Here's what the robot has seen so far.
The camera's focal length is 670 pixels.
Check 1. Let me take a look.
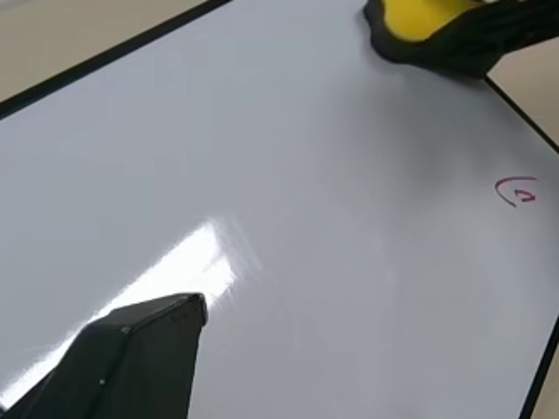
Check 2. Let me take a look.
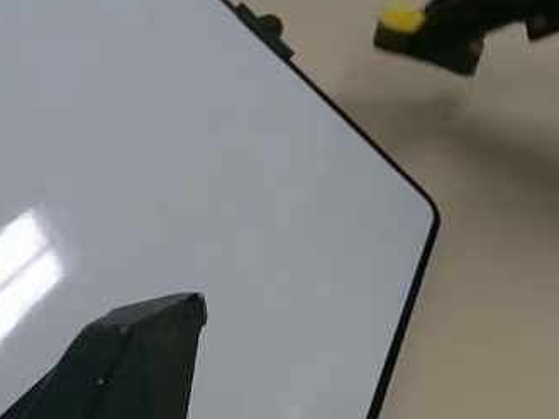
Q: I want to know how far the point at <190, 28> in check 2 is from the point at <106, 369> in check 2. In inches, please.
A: 9.1 in
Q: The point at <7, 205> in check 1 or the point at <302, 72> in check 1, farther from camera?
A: the point at <302, 72> in check 1
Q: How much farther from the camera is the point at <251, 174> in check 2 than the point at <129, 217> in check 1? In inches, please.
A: 2.3 in
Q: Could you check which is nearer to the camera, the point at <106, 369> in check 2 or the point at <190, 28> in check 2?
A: the point at <106, 369> in check 2
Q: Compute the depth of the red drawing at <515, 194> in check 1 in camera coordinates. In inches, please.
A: 11.7 in
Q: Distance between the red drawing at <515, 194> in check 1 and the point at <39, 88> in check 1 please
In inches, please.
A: 7.9 in
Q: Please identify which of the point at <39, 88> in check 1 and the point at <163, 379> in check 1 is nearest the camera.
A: the point at <163, 379> in check 1
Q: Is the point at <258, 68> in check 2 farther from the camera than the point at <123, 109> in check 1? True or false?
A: true
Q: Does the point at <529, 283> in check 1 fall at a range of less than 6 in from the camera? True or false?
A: false
